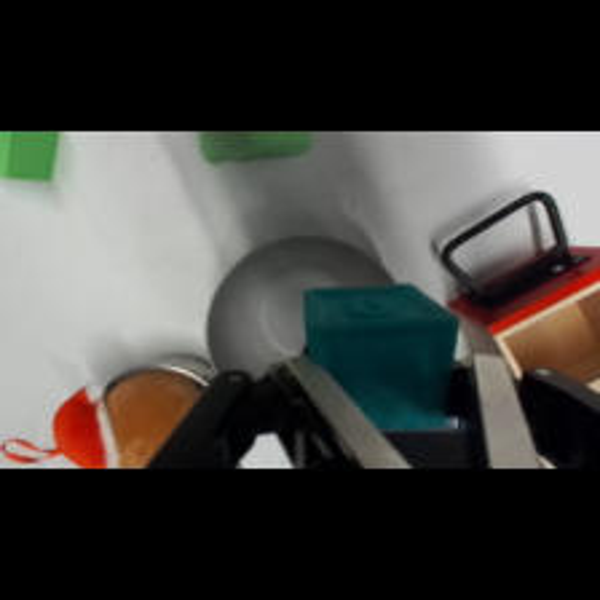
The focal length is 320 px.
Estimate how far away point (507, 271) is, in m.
0.315
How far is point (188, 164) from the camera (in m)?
0.290
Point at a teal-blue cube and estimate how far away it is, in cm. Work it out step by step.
Position in the image: (392, 349)
Opposite edges: (312, 357), (454, 357)
Apparent size = 454 - 312 = 142 px
Actual size ~ 5.2 cm
Depth = focal length * actual size / apparent size = 320 * 5.2 / 142 = 11.7 cm
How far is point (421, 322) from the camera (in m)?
0.115
